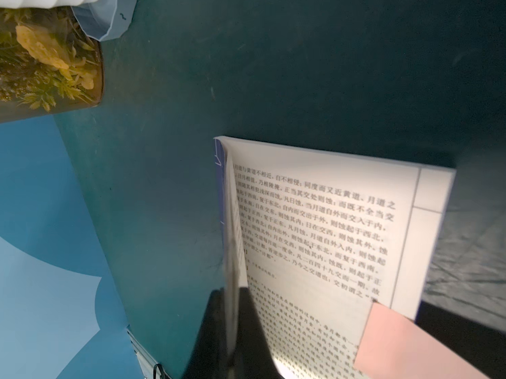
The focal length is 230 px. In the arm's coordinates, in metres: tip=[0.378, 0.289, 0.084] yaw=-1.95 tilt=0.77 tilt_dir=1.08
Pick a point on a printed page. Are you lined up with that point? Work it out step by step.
Printed page: pixel (318, 230)
Spot straight below the gripper: (305, 238)
Offset right in the picture ≈ 0.006 m
Offset up in the picture ≈ 0.009 m
Picture right, in the arm's axes = (cos(yaw), sin(yaw)) = (cos(-1.95), sin(-1.95)) = (-0.370, -0.929)
Picture up, in the arm's axes = (-sin(yaw), cos(yaw)) = (0.929, -0.370)
Move = offset right × picture right + offset up × picture up = 0.006 × (-0.370, -0.929) + 0.009 × (0.929, -0.370) = (0.006, -0.009) m
Goal = tip + move = (0.378, 0.289) + (0.006, -0.009) = (0.384, 0.280) m
Length of the move = √(0.006² + (-0.009)²) = 0.011 m
Lined up (within 0.02 m)? 0.011 < 0.02, so yes
